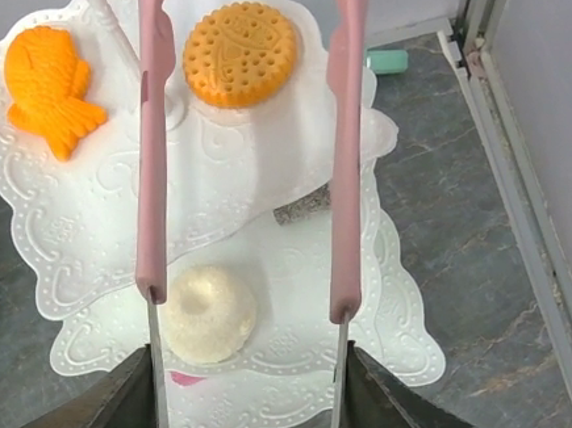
If the metal frame rail at [543, 306] were packed so it is in the same image column as the orange fish-shaped cake at [46, 72], would that mean pushing it left?
Yes.
If you counted objects on each side of the photo's vertical midline, which side's count, left or right, would leave out the metal frame rail at [543, 306]?
Left.
Which way would a fan aimed from the cream dome cake at [211, 313] at the orange fish-shaped cake at [46, 72] push the air, left or right as seen by the camera?
Left.
Compared with the cream dome cake at [211, 313], does the round orange biscuit at [237, 53] have more room between it and the photo's top edge?
No.
